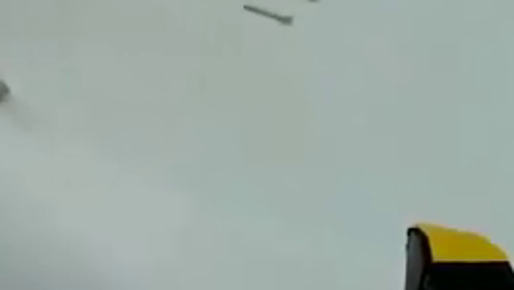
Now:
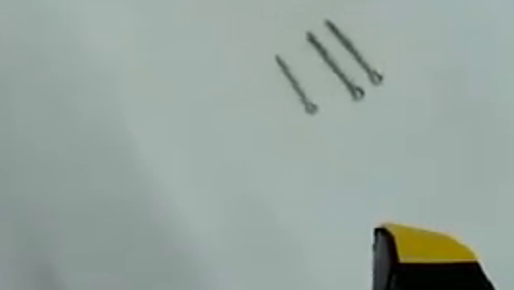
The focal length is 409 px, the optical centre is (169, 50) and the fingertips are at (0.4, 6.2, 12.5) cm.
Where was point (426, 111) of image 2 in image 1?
out of view
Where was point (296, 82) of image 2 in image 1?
[265, 11]
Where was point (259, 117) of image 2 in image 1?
[253, 44]
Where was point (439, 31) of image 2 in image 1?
out of view
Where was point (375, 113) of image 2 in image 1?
[333, 2]
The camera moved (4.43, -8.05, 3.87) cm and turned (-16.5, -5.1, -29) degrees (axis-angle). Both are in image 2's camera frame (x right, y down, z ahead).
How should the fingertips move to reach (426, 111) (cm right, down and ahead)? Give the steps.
Match in image 1: out of view, so can't triangulate
Depth by eye: about 22.7 cm
Right of the camera: about 16.7 cm
Down from the camera: about 4.0 cm
From the fingertips = (right, down, depth) - fingertips = (16.7, 4.0, 22.7) - (0.4, 6.2, 12.5) = (16.3, -2.2, 10.2) cm
Would the fingertips close on that exact spot? no
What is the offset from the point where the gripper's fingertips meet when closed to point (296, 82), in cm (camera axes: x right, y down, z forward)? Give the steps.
Match in image 1: (265, 11)
Lens distortion: small
Corrected for the turn = (265, 11) rotated by (16.5, 5.1, 29) degrees = (348, -45)
Parallax in y = -45 - 82 = -127 px
Pixels from centre = -45 - 50 = -95 px
Depth = (focal length * move down - pixels from centre * move ahead) / parallax = (409 * (-8.05) - (-95) * 3.87) / (-127) = (-3292.45 - (-367.65)) / (-127) = -2924.8 / (-127) = 23.0 cm
Right of the camera: about 7.4 cm
Down from the camera: about 1.9 cm
From the fingertips = (right, down, depth) - fingertips = (7.4, 1.9, 23.0) - (0.4, 6.2, 12.5) = (7.0, -4.3, 10.5) cm
Would the fingertips close on that exact spot? no
